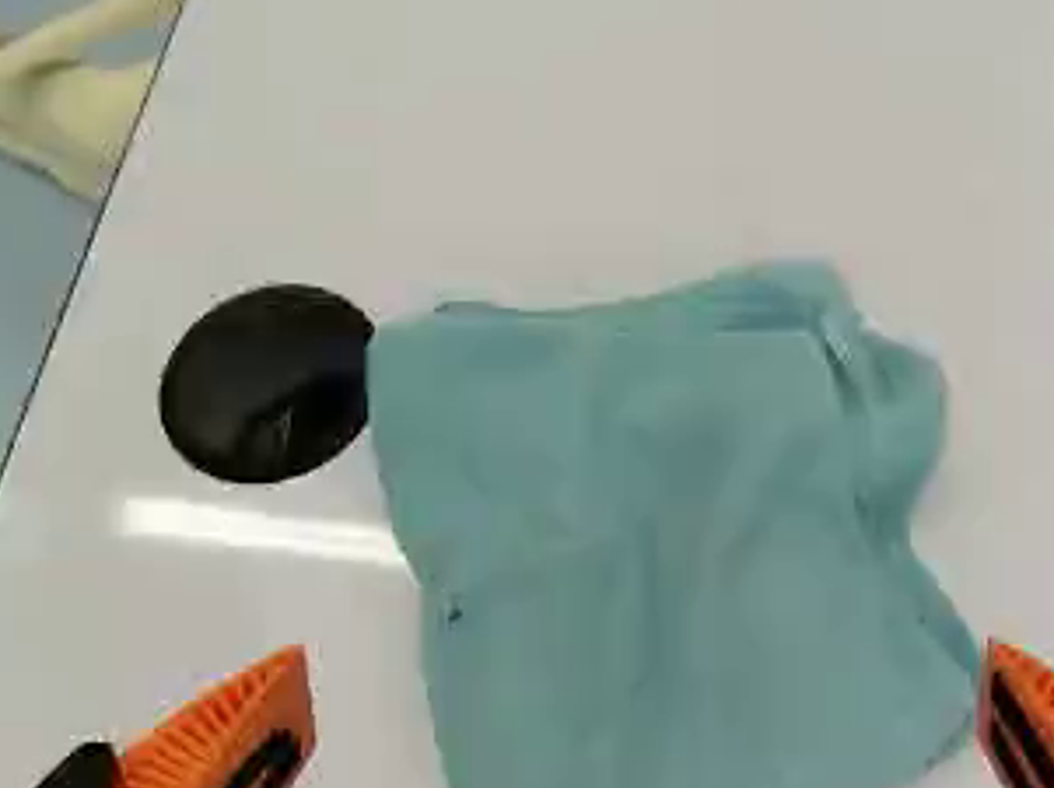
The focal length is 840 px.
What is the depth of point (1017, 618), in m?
0.298
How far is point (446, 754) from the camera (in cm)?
26.1
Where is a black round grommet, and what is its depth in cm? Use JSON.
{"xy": [264, 386], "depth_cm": 33.5}
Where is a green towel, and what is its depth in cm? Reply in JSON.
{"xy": [698, 656], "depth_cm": 25.8}
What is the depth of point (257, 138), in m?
0.382
